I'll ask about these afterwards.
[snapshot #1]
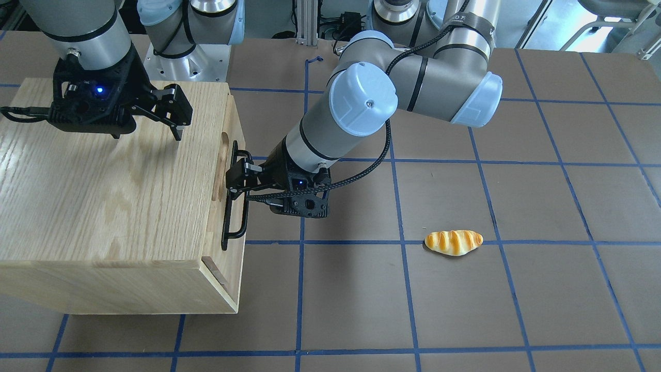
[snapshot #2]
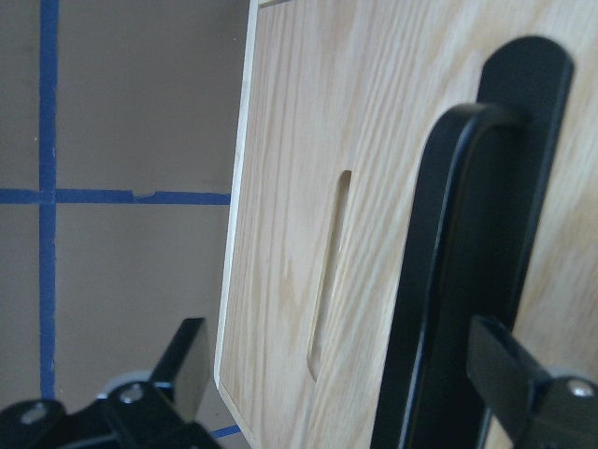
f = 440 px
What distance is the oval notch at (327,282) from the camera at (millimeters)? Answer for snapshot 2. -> Approx. 239 mm
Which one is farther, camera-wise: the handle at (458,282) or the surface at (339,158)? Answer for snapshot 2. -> The surface at (339,158)
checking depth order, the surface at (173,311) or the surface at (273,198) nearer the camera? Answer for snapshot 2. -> The surface at (273,198)
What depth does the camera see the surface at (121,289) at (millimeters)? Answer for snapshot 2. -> Approx. 338 mm
